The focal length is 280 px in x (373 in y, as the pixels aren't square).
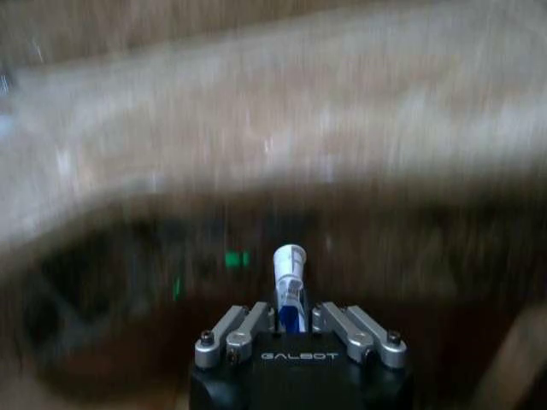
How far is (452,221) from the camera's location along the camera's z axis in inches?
11.44

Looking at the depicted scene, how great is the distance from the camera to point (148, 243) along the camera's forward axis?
0.343 meters

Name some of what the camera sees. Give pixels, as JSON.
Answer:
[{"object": "white tube", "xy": [288, 275]}]

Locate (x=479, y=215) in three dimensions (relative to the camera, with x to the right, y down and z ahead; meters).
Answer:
(0.207, 0.004, 0.283)

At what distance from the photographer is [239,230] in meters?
0.309

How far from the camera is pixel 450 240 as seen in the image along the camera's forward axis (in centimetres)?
30.2

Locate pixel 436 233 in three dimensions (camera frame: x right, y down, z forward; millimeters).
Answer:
(173, 19, 300)

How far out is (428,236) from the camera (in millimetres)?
300

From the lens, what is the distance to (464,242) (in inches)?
11.90

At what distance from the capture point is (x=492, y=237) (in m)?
0.297

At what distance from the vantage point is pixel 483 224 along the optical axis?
0.288m
